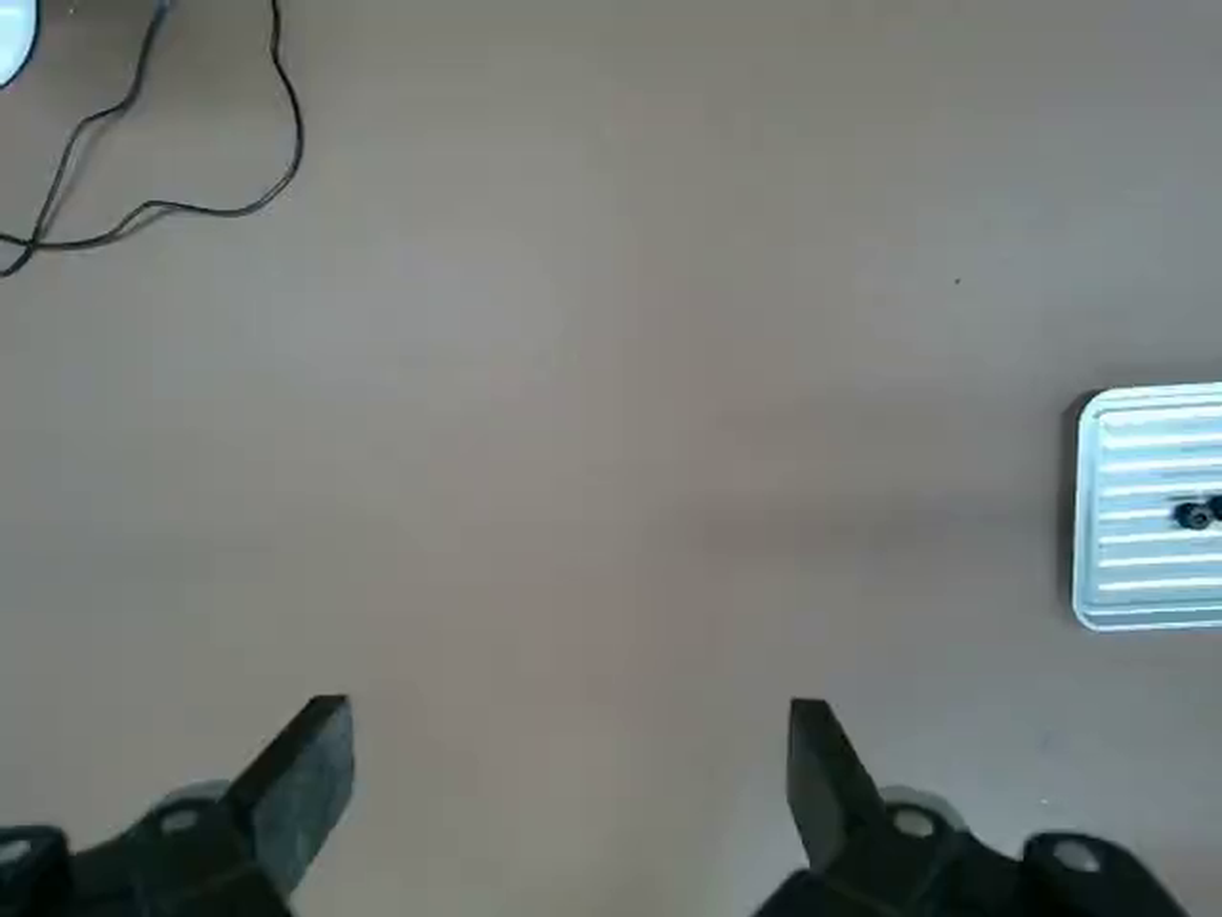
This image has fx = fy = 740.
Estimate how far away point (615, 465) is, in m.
0.605
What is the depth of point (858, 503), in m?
0.605
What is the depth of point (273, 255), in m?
0.587
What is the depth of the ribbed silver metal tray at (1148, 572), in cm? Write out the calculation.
Actual size ≈ 19.6 cm
Edges: (1147, 388), (1147, 627)
Size in the image = 627 - 388 = 239 px
Distance = focal length × actual size / size in the image = 740 × 19.6 / 239 = 60.7 cm
